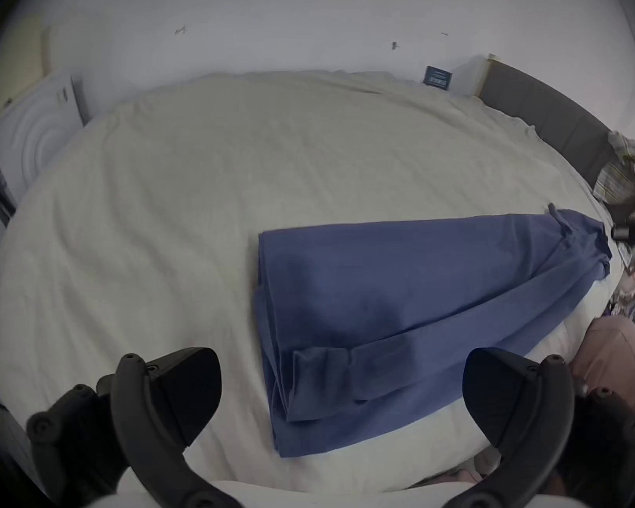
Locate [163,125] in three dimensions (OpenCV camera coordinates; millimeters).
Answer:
(-368, -288, 378)

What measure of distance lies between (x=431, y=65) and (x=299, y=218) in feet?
4.039

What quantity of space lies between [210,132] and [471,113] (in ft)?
2.724

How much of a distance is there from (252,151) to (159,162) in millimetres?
166

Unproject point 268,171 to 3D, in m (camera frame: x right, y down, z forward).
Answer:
(-0.066, -0.109, 0.276)

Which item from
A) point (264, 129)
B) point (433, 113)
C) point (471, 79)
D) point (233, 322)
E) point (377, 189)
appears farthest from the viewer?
point (471, 79)

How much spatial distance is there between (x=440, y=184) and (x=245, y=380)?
34.7cm

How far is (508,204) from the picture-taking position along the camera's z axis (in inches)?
11.22

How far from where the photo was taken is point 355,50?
2.328 ft

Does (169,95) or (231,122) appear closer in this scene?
(231,122)

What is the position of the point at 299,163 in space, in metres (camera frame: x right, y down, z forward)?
(-0.026, -0.125, 0.290)

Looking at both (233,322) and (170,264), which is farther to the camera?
(170,264)

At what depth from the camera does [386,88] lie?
608 millimetres

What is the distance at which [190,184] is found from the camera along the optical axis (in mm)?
257

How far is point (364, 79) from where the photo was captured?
2.268 ft

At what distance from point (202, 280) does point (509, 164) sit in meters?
0.632

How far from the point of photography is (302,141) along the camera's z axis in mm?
325

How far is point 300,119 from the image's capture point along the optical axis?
14.81 inches

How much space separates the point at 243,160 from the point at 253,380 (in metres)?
0.275

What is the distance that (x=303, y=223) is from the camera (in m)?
0.229

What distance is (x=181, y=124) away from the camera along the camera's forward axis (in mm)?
374

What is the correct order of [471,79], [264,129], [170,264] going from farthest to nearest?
[471,79], [264,129], [170,264]

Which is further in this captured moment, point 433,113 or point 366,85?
point 366,85
